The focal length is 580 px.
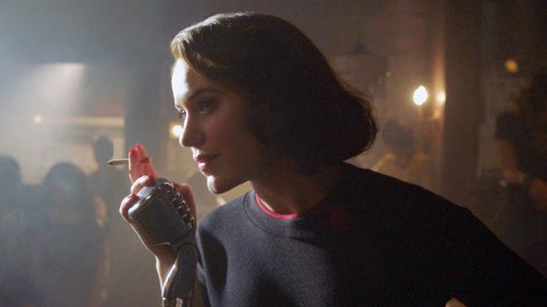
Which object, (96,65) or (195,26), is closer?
(195,26)

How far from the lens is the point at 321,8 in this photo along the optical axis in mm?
2200

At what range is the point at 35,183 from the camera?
2.08 meters

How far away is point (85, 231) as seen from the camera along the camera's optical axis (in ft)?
6.95

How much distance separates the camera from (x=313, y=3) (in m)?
2.21

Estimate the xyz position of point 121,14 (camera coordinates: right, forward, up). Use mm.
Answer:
(-582, 2208, 531)

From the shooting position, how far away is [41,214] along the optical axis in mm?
2042

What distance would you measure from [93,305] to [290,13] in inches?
52.0

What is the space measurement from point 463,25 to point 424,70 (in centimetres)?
20

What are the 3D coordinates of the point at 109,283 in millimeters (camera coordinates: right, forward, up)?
(-623, 2184, -497)

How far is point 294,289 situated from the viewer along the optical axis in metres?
0.87

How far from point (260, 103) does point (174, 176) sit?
1338mm

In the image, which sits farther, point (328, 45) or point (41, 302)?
point (328, 45)

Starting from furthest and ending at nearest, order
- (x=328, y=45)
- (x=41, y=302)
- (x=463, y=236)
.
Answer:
(x=328, y=45)
(x=41, y=302)
(x=463, y=236)

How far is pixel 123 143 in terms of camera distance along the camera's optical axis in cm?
210

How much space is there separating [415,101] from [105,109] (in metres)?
1.14

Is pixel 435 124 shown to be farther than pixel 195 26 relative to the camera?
Yes

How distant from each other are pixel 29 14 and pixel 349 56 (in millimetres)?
1181

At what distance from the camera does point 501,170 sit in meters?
2.05

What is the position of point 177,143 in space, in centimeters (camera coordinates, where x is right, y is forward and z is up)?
(-36, 219, 4)

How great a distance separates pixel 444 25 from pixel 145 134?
3.77 ft

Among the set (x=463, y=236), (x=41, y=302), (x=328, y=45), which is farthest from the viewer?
(x=328, y=45)

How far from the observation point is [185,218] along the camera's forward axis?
0.83 meters
